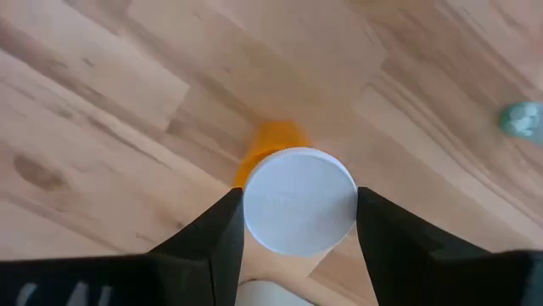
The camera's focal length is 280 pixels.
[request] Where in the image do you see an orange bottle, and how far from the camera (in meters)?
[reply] (299, 200), 0.100 m
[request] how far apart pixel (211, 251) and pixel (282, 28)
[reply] ~0.132 m
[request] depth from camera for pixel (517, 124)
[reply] ~0.171 m
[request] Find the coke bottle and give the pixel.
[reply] coke bottle not found
